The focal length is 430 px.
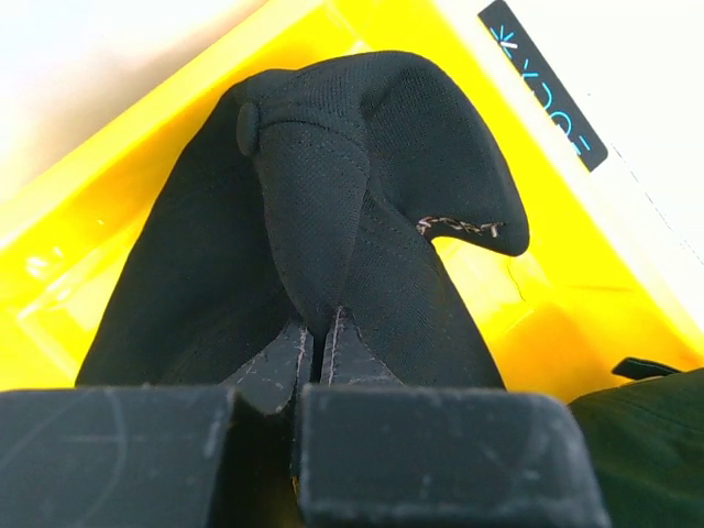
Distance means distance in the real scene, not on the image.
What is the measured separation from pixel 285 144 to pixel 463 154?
7.7 cm

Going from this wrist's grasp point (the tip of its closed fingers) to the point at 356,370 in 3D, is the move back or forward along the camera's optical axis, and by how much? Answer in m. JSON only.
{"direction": "back", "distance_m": 0.060}

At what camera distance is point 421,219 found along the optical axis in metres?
0.190

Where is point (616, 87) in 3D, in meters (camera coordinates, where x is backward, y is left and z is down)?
(-0.252, -0.161, -0.107)

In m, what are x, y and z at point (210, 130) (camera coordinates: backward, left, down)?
(-0.164, 0.051, -0.052)

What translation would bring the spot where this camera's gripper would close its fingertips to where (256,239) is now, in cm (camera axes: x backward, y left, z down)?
(-0.6, 2.6, -2.7)

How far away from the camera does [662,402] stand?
0.540 ft

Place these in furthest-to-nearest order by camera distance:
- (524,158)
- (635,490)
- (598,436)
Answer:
(524,158) > (598,436) > (635,490)

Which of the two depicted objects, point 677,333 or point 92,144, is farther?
point 677,333

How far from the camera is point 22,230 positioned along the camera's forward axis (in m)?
0.148

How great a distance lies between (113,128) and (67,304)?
9.7cm

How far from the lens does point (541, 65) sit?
0.802ft

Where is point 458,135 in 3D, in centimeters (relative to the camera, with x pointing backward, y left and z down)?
(-16.2, -4.3, -5.0)

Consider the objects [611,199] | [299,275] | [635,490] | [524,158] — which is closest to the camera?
[299,275]

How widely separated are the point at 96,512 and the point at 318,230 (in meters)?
0.096

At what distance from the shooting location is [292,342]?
10.6cm

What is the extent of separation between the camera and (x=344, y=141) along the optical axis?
126 millimetres

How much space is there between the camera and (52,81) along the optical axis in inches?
8.08

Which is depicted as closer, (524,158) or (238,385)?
(238,385)

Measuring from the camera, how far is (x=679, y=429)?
0.150 meters

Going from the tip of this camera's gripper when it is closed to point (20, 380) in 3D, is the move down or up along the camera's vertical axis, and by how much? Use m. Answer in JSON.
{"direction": "down", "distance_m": 0.030}

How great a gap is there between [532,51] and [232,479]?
27.4 cm

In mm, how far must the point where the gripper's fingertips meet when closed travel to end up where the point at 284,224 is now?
42

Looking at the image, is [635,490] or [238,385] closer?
[238,385]

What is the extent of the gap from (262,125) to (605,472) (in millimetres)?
171

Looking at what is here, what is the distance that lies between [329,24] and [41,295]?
177 millimetres

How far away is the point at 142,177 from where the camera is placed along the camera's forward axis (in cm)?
17.8
